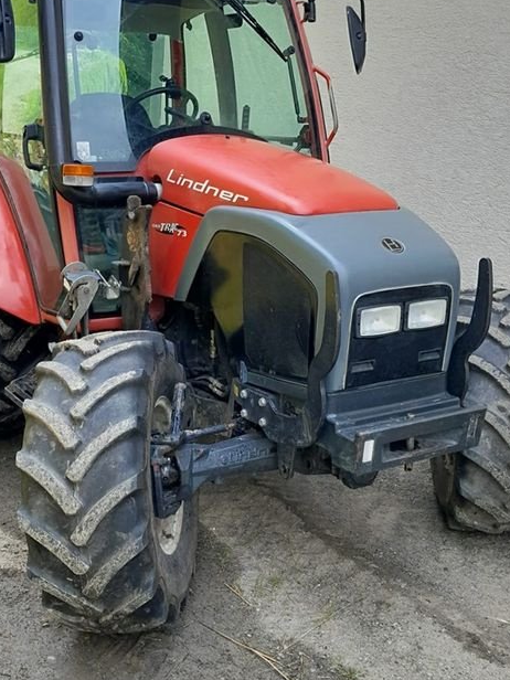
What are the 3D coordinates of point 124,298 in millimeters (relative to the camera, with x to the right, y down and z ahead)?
(-508, -160, 3201)

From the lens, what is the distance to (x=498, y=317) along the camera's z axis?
3393mm

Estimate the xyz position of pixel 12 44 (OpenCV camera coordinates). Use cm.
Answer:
(-86, -105, 292)

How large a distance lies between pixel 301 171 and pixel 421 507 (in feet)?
5.74

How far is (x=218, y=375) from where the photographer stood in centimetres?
330

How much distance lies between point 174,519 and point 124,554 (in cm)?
57

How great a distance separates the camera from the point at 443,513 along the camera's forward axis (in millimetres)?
3655

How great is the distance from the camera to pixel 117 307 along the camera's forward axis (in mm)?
3344

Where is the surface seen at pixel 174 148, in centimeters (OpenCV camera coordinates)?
(-30, -72, 315)

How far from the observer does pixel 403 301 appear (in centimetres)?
271

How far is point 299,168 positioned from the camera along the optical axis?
3049 mm

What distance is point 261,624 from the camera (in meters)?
2.97

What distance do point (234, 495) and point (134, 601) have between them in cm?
154

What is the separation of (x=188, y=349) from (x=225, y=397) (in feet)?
1.01

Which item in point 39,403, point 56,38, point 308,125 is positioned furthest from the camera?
point 308,125

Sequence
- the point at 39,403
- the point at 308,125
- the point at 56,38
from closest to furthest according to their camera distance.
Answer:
the point at 39,403 → the point at 56,38 → the point at 308,125

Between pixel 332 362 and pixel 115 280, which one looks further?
pixel 115 280

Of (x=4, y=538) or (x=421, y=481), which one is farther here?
(x=421, y=481)

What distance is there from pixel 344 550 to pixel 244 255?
1.40m

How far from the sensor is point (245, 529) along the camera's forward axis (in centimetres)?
363

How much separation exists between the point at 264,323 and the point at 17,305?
1.25 metres

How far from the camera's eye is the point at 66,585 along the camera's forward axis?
238 cm

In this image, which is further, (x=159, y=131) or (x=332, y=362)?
(x=159, y=131)
